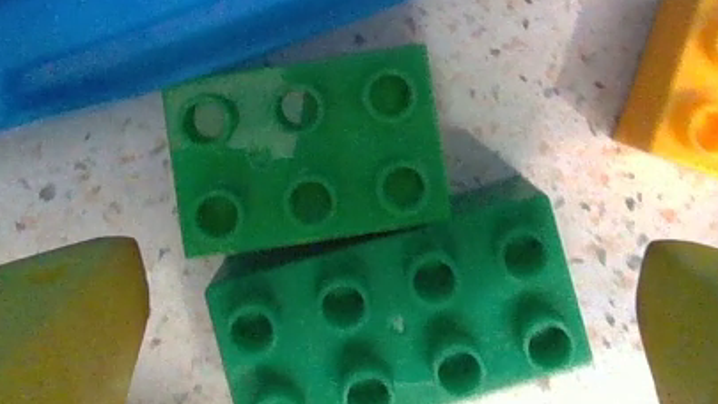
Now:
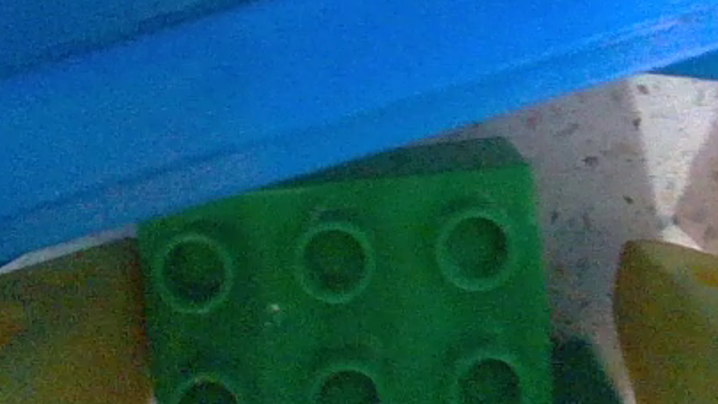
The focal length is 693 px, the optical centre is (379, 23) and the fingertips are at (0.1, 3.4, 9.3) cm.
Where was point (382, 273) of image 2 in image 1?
[329, 115]
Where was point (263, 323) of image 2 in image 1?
[252, 154]
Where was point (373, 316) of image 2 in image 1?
[324, 144]
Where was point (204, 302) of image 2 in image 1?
[213, 138]
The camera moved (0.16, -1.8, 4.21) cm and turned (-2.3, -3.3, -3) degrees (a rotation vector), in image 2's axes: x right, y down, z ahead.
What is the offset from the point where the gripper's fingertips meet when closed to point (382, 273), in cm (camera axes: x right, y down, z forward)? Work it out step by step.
Match in image 1: (329, 115)
Lens distortion: small
With the camera's turn undone = (329, 115) rotated by (2.3, 3.3, 3) degrees = (365, 85)
Parallax in y = 85 − 273 = -188 px
Pixels from centre = 85 − 23 = 62 px
Depth = (focal length × move down − pixels from centre × move ahead) / parallax = (693 × (-1.8) − 62 × 4.21) / (-188) = (-1247.4 − 261.02) / (-188) = -1508.42 / (-188) = 8.0 cm
Right of the camera = (x − centre x) × depth / focal length = (382 − 379) × 8.0 / 693 = 0.0 cm
Down from the camera = (y − centre y) × depth / focal length = (273 − 23) × 8.0 / 693 = 2.9 cm
Offset = (right, down, depth) − fingertips = (0.0, 2.9, 8.0) − (0.1, 3.4, 9.3) = (-0.1, -0.5, -1.3) cm
Between the fingers? maybe
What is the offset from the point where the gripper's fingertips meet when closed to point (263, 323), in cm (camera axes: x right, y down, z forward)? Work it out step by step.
Match in image 1: (252, 154)
Lens distortion: small
With the camera's turn undone = (252, 154) rotated by (2.3, 3.3, 3) degrees = (288, 119)
Parallax in y = 119 − 323 = -204 px
Pixels from centre = 119 − 23 = 96 px
Depth = (focal length × move down − pixels from centre × move ahead) / parallax = (693 × (-1.8) − 96 × 4.21) / (-204) = (-1247.4 − 404.16) / (-204) = -1651.56 / (-204) = 8.1 cm
Right of the camera = (x − centre x) × depth / focal length = (263 − 379) × 8.1 / 693 = -1.4 cm
Down from the camera = (y − centre y) × depth / focal length = (323 − 23) × 8.1 / 693 = 3.5 cm
Offset = (right, down, depth) − fingertips = (-1.4, 3.5, 8.1) − (0.1, 3.4, 9.3) = (-1.5, 0.1, -1.2) cm
Between the fingers? yes
